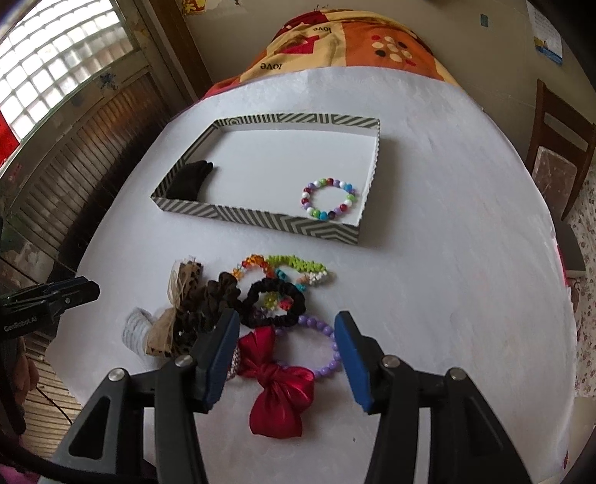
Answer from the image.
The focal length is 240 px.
What distance separates the point at column 225, row 327 from the striped tray at column 257, row 218? (Unit: inches) Round it.
8
Depth estimate for the black scrunchie at column 190, row 179, please. (Unit: inches) Round it.
13
Say the depth of the striped tray at column 257, row 218. (Unit: inches) Round it.
11
Not the pixel distance, the real one: how far is the black scrunchie at column 190, row 179 from the red bow at column 280, row 381? (Unit: inches) Round it.
12
